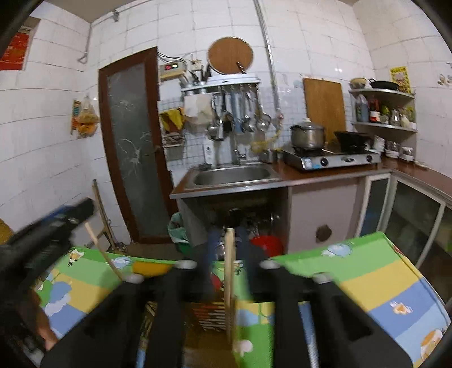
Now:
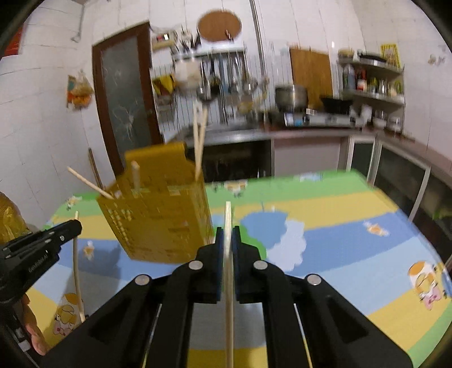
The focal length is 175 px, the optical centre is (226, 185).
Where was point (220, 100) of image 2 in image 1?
[232, 138]
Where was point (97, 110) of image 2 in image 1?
[102, 140]
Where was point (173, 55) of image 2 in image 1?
[182, 86]
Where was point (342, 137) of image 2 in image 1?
[358, 177]
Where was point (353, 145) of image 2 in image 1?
[369, 185]
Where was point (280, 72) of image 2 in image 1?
[294, 106]
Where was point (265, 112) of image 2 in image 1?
[278, 150]
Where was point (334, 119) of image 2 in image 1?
[351, 159]
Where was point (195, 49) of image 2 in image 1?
[205, 80]
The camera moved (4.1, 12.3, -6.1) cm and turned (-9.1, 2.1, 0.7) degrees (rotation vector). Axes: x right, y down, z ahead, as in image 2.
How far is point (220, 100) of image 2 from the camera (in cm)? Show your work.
In image 1: (232, 138)
Lens distortion: too large to triangulate
Depth ≈ 127.9 cm
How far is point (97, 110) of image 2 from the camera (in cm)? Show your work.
In image 1: (102, 140)
Lens distortion: too large to triangulate
Depth ≈ 123.5 cm
